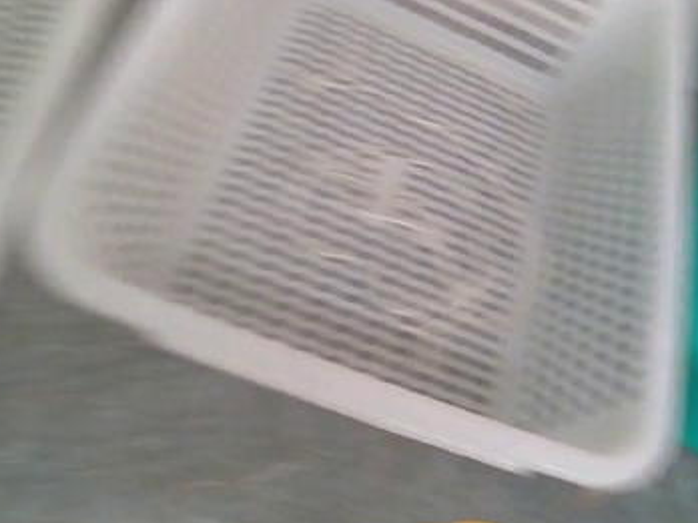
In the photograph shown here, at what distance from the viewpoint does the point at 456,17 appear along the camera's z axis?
1.716 feet

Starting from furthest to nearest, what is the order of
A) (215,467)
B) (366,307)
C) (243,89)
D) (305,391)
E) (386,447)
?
(243,89)
(366,307)
(386,447)
(215,467)
(305,391)

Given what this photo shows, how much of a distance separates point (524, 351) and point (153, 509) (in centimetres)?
20.0

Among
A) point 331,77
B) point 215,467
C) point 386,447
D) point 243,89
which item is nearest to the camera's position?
point 215,467

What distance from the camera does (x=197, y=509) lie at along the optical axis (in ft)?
1.155

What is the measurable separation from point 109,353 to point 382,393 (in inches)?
5.98

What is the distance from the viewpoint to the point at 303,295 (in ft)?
1.350

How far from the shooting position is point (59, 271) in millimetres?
277

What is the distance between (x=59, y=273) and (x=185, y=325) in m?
0.045

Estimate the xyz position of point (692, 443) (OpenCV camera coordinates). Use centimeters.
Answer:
(19.2, 10.2, 41.9)

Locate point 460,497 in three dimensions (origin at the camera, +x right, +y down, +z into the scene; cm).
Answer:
(5.6, 11.7, 38.6)

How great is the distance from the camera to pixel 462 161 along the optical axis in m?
0.488

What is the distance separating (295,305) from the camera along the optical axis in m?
0.407

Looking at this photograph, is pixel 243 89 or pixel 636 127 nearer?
pixel 636 127

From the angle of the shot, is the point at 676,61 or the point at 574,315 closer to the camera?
the point at 574,315

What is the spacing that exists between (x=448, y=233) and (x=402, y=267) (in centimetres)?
4.0

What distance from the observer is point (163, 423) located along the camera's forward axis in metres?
0.367

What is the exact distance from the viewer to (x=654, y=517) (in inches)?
16.08

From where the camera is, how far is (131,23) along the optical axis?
1.562 ft

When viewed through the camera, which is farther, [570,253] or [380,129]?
[380,129]

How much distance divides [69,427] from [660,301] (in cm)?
26.8

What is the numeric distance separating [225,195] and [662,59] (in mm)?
262

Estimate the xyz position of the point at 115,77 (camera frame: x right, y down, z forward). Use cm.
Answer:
(-9.1, -7.3, 32.5)
